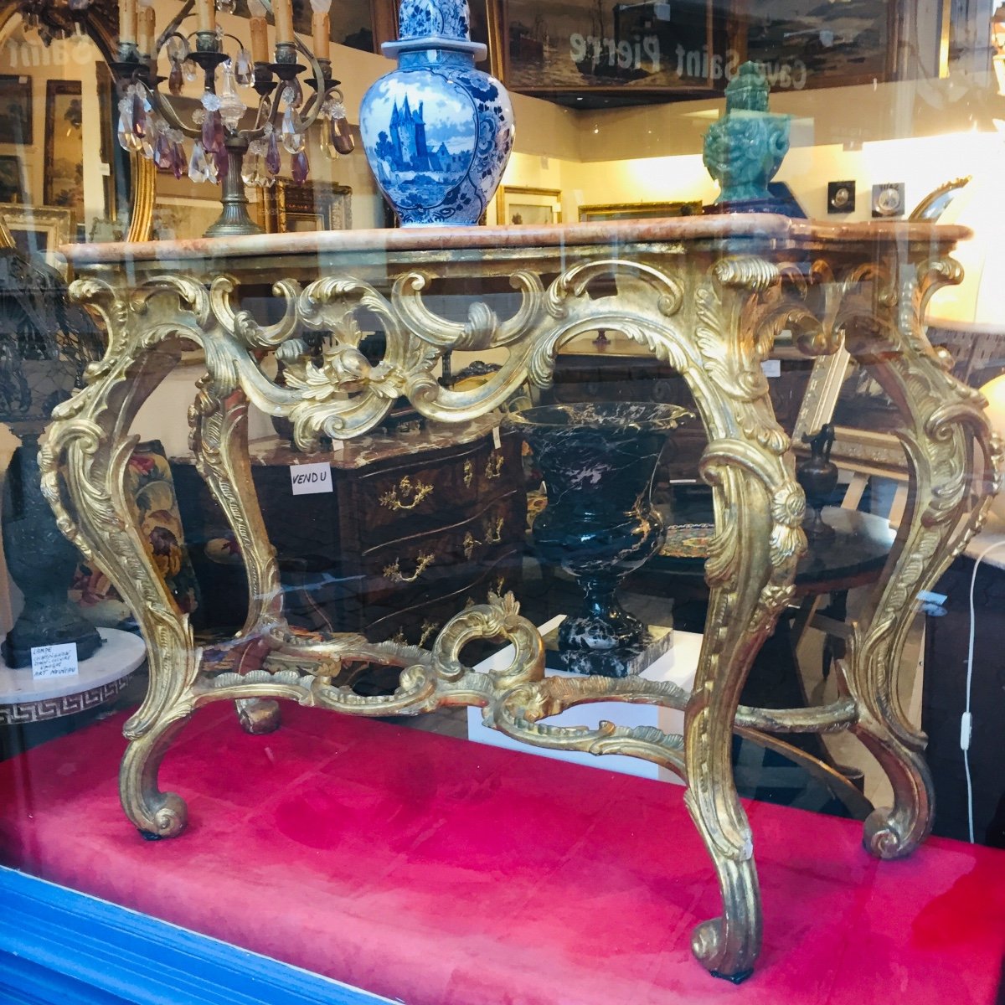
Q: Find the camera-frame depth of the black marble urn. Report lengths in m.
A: 2.77
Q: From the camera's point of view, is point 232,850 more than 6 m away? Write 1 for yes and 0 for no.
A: 0
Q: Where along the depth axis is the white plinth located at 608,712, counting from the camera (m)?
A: 2.70
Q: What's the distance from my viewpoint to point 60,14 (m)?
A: 3.08
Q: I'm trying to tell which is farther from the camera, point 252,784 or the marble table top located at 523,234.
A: point 252,784
